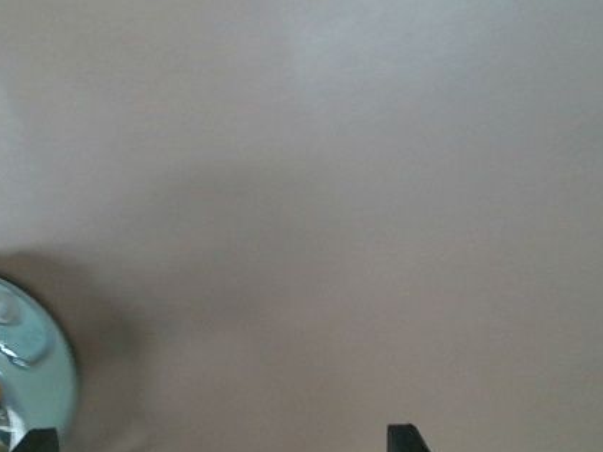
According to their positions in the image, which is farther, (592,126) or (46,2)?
(592,126)

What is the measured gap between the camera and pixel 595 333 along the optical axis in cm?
60.3

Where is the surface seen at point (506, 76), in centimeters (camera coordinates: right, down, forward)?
(19.3, -14.2, 54.0)

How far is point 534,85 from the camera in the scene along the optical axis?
54.2cm

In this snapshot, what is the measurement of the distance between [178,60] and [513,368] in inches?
18.66

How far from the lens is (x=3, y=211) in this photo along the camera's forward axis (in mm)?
563

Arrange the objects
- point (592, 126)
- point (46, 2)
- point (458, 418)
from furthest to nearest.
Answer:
point (458, 418)
point (592, 126)
point (46, 2)

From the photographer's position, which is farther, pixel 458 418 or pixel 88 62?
pixel 458 418

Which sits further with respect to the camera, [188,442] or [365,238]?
[188,442]

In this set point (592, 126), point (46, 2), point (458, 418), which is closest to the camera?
point (46, 2)

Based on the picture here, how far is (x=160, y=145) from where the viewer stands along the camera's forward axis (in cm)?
55.1

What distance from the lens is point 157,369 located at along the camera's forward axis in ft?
1.995

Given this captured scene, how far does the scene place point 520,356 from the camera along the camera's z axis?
23.97 inches

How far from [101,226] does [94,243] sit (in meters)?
0.021

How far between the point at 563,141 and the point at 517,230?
0.315ft

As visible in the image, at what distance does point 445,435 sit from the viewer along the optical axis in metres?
0.630

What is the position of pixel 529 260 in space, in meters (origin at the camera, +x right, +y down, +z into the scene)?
(0.232, 0.035, 0.584)

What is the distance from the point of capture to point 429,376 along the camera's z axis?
614 millimetres

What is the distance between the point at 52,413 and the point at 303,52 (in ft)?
1.394

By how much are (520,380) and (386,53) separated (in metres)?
0.375

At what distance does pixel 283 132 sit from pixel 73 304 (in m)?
0.293

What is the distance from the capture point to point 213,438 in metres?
0.630

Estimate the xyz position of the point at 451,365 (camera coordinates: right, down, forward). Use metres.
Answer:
(0.161, 0.151, 0.610)
